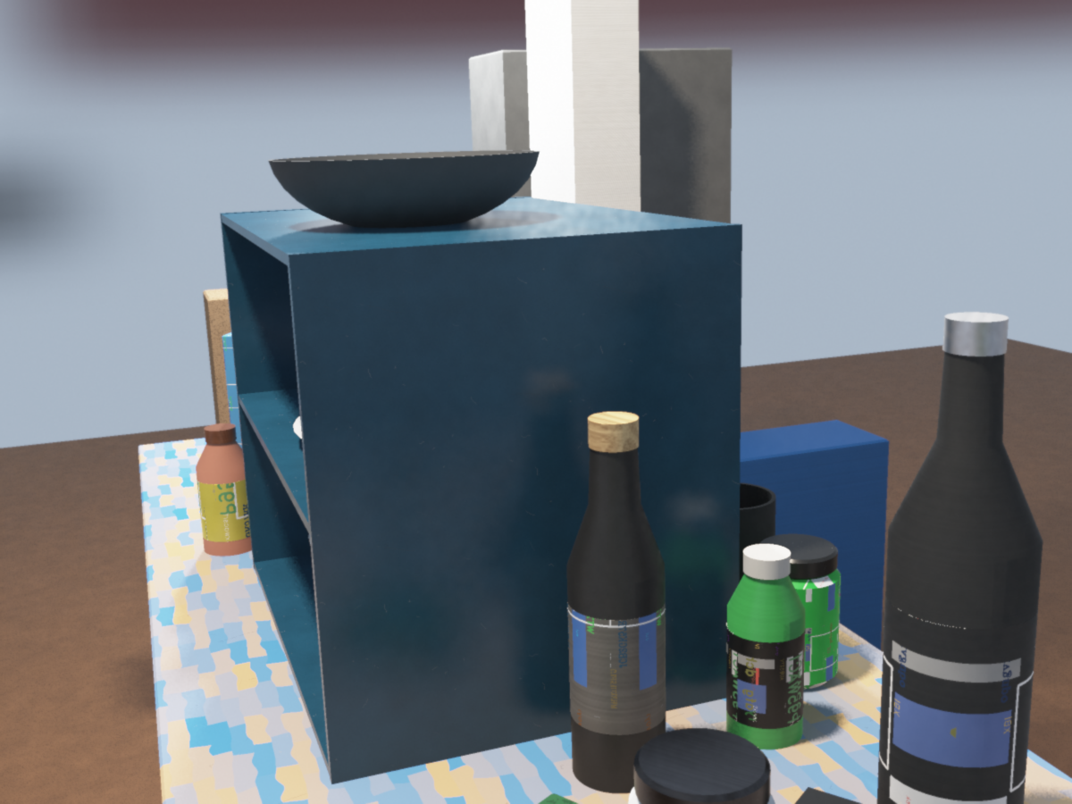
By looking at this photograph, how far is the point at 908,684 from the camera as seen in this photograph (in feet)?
1.978

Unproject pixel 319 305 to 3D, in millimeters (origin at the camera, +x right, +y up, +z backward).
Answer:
(-125, 56, -666)

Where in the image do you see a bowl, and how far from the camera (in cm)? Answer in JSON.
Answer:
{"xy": [406, 185], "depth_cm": 76.2}

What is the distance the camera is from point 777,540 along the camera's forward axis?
84.7 cm

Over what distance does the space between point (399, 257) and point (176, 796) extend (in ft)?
1.198

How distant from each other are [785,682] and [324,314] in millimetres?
374

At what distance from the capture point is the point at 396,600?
72.1 cm

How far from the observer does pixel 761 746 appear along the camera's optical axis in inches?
29.74

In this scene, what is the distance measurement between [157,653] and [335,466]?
34.1 centimetres

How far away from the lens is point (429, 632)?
73.3cm

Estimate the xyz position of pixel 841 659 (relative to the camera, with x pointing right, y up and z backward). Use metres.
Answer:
(0.231, -0.196, -0.877)

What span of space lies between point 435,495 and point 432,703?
14.0cm

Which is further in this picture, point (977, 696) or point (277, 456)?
point (277, 456)

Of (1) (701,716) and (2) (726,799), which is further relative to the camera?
(1) (701,716)

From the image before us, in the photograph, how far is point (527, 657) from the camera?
0.761m

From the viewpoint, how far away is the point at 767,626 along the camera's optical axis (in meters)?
0.735

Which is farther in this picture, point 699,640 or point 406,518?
point 699,640

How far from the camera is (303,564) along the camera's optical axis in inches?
42.86
